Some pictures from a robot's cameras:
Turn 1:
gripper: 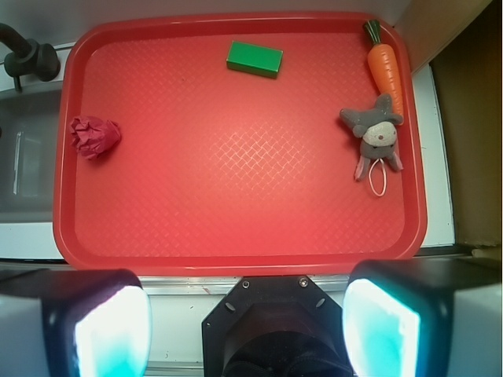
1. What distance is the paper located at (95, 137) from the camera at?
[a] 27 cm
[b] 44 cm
[a]
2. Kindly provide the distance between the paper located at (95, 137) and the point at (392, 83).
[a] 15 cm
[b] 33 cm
[b]
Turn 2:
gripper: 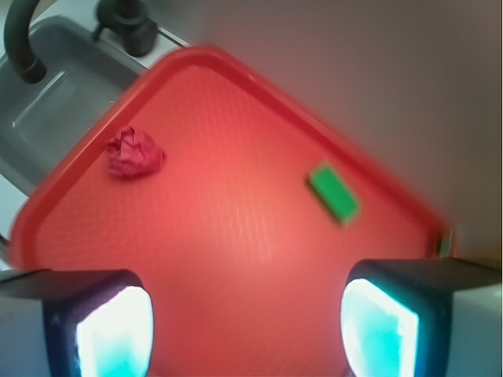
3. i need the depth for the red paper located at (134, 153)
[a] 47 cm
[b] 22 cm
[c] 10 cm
[b]
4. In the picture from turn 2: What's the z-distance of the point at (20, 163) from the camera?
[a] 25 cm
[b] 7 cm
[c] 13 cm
[a]
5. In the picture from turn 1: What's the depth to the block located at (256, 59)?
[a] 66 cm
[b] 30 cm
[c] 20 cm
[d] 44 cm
[b]
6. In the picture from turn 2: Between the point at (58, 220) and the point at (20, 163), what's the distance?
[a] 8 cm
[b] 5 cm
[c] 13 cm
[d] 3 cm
[a]
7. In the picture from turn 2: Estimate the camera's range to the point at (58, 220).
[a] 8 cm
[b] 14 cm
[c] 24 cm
[c]
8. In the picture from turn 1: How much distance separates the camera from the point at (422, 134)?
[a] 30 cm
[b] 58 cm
[a]
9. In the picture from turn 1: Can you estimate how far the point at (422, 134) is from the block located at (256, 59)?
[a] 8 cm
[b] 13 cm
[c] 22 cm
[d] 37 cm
[c]
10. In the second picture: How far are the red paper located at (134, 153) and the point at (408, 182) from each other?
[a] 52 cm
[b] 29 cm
[b]
